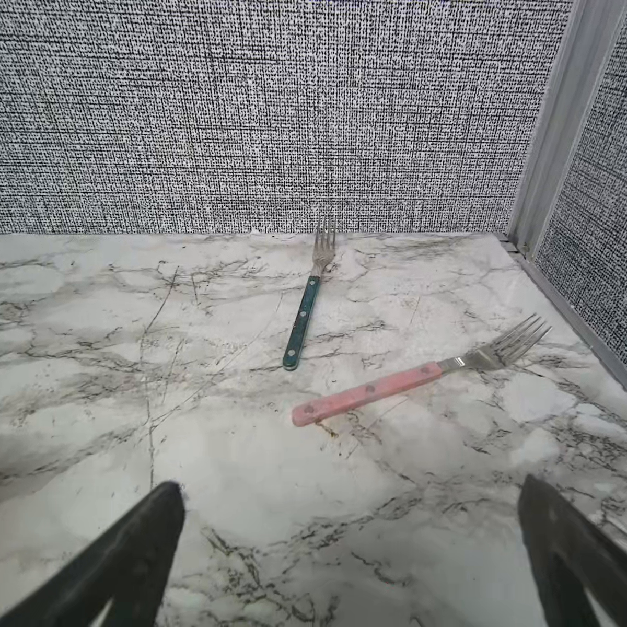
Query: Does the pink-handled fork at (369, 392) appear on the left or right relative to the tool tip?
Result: Pretty sure it's right.
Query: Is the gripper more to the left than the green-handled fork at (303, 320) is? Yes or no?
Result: no
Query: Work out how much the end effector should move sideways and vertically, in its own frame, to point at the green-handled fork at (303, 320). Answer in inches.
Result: The gripper should go 1.8 in left and 2.5 in down.
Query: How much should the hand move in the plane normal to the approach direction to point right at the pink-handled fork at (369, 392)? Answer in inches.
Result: The in-plane displacement from the gripper axis to the pink-handled fork at (369, 392) amounts to 0.4 in right and 3.2 in down.
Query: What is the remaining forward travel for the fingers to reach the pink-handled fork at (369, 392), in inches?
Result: 5.6 in forward.
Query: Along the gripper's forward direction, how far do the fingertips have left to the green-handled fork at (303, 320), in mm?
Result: Approximately 212 mm.
